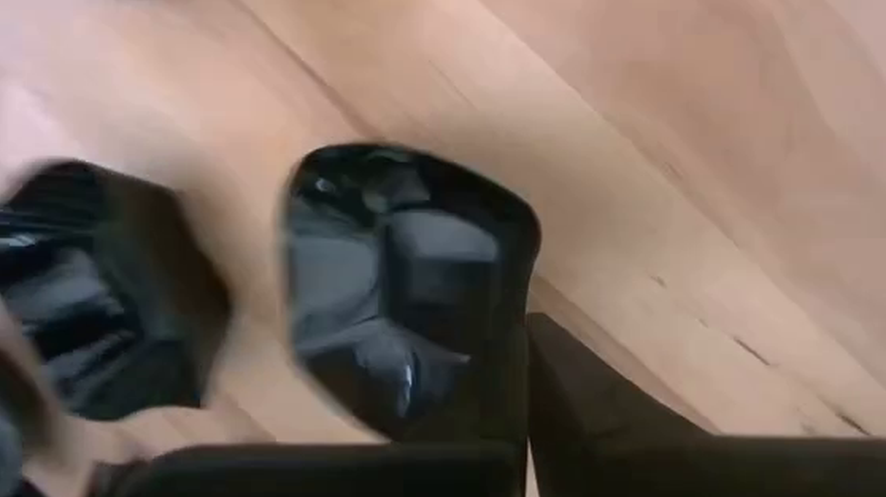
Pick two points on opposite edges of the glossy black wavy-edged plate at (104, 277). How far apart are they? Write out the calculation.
Actual size: about 8.4 cm
Opposite edges: (39, 167), (182, 406)
Size in pixels = sqrt((182 - 39)^2 + (406 - 167)^2) = 279 px
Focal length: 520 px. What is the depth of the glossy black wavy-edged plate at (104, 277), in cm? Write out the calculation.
Depth = focal length * actual size / size in pixels = 520 * 8.4 / 279 = 15.7 cm
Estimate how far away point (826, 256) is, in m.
0.119
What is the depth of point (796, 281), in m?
0.123
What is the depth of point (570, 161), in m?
0.132
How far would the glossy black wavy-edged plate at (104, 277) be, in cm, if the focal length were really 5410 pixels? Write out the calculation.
Depth = focal length * actual size / size in pixels = 5410 * 8.4 / 279 = 162.9 cm
